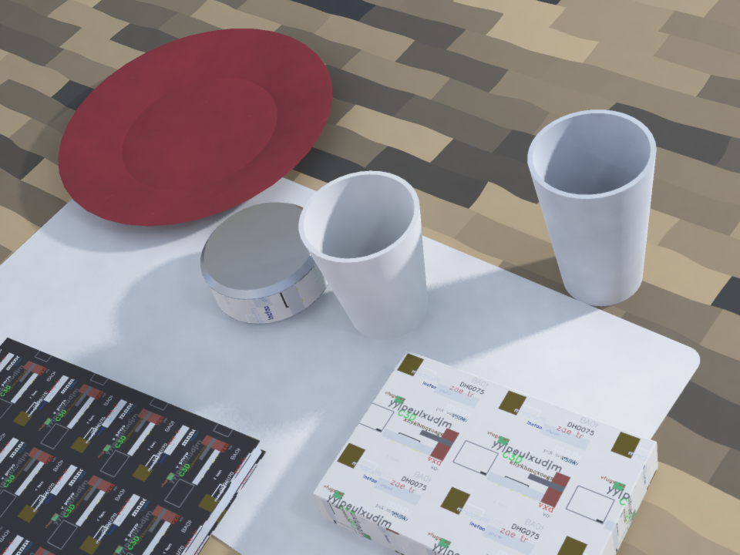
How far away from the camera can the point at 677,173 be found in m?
0.737

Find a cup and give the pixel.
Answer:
[600,222]

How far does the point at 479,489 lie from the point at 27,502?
0.906ft

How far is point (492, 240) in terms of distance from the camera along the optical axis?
2.412 ft

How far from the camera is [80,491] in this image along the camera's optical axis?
2.163 ft

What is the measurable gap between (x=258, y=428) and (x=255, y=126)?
278mm

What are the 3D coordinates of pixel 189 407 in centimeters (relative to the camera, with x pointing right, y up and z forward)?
(-11.5, -8.2, 69.9)

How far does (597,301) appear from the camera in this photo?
678 millimetres

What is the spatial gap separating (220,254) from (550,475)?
0.273 m

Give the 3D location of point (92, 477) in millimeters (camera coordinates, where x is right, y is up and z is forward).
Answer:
(-167, -120, 664)

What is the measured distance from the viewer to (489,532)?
1.863ft

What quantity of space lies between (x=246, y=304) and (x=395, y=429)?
14.7cm

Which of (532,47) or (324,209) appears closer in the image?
(324,209)

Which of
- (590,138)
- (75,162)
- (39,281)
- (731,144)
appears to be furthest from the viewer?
(75,162)

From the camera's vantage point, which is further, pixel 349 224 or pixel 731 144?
pixel 731 144

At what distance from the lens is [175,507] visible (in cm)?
63.7

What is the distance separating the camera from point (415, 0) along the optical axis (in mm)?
926

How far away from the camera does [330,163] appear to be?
819 mm
